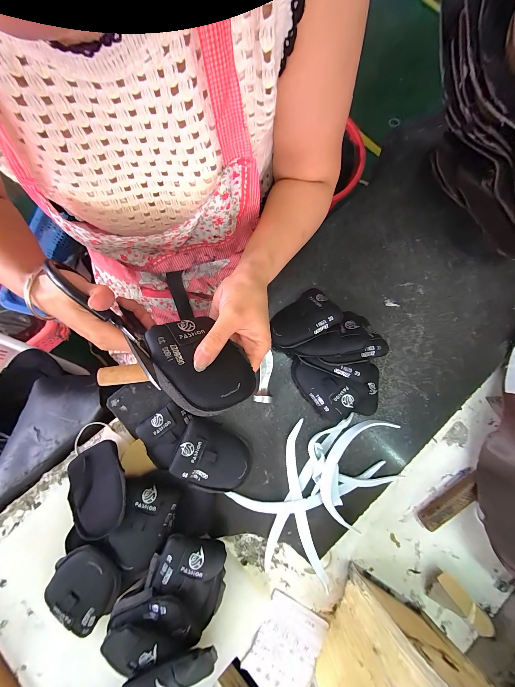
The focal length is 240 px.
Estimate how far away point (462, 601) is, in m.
0.306
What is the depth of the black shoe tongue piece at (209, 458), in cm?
31.5
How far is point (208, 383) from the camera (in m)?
0.205
